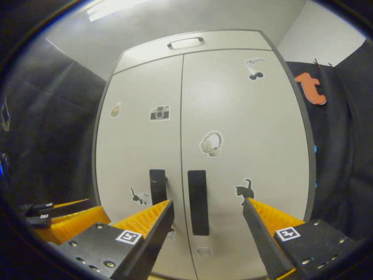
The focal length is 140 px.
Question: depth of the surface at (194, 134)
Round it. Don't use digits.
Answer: twenty-six centimetres

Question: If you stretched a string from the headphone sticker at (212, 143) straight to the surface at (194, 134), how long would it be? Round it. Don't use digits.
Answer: four centimetres

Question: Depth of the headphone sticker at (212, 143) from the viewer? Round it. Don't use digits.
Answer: twenty-five centimetres

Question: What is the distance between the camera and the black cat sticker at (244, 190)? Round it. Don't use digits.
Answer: twenty-one centimetres

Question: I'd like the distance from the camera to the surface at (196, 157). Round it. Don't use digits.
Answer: twenty-five centimetres

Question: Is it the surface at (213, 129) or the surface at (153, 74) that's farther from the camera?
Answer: the surface at (153, 74)

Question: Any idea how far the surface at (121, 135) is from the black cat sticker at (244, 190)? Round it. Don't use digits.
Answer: thirty centimetres

